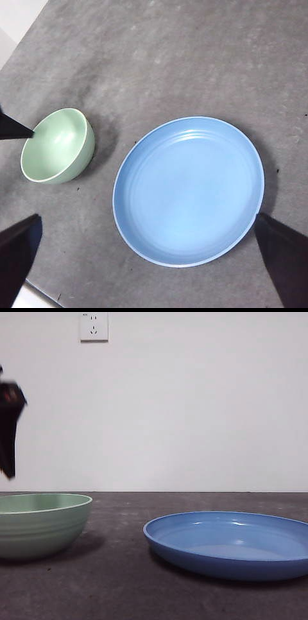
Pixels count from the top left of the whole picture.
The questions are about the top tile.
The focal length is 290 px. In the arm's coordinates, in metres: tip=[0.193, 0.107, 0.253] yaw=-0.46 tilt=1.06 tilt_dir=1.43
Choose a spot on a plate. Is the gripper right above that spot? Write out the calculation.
Plate: pixel (189, 190)
Spot straight below the gripper: (260, 299)
Gap right in the picture ≈ -0.058 m
Gap up in the picture ≈ 0.129 m
Picture right, in the arm's axes = (cos(yaw), sin(yaw)) = (cos(-0.46), sin(-0.46)) = (0.896, -0.444)
Picture up, in the arm's axes = (-sin(yaw), cos(yaw)) = (0.444, 0.896)
Move = gap right × picture right + gap up × picture up = -0.058 × (0.896, -0.444) + 0.129 × (0.444, 0.896) = (0.005, 0.141) m
Goal = tip + move = (0.193, 0.107) + (0.005, 0.141) = (0.198, 0.248) m
Distance to move = √(0.005² + 0.141²) = 0.141 m
Lined up (within 0.02 m)? 0.141 ≥ 0.02, so no
